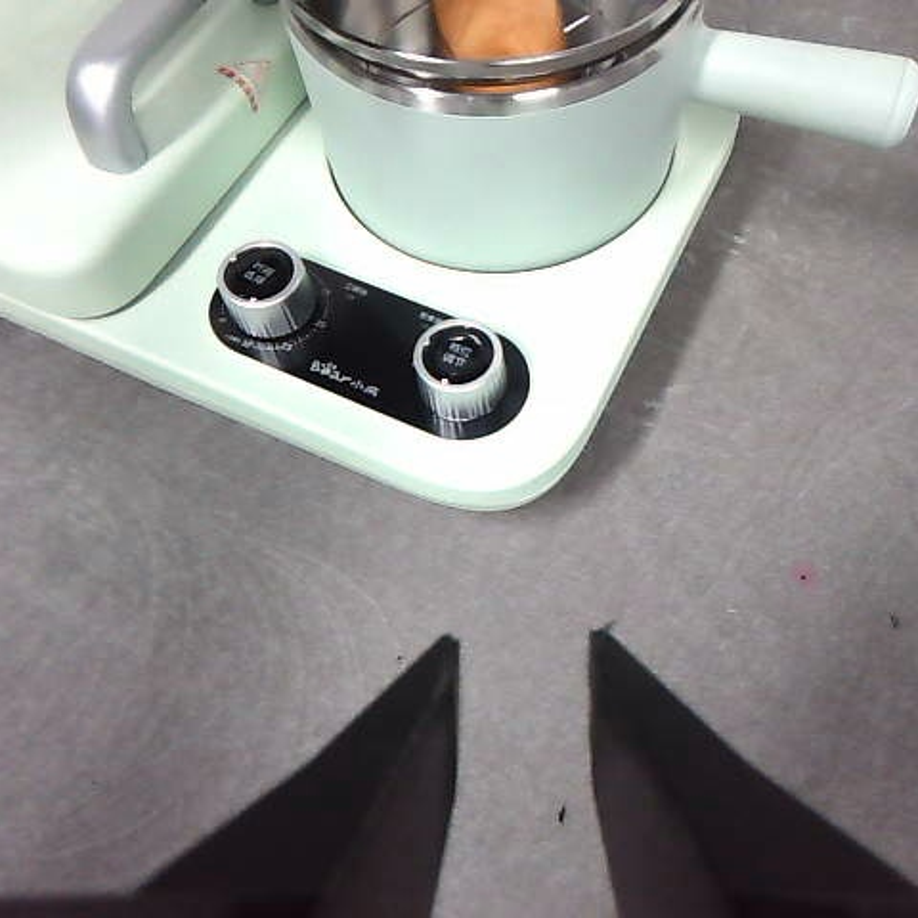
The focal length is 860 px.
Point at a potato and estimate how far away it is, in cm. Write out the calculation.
Pixel: (502, 29)
Edges: (440, 29), (561, 29)
Apparent size = 561 - 440 = 121 px
Real size: about 4.5 cm
Distance = focal length * real size / apparent size = 860 * 4.5 / 121 = 32.0 cm
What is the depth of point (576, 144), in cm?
30.2
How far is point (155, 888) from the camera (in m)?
0.068
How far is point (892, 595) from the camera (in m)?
0.343
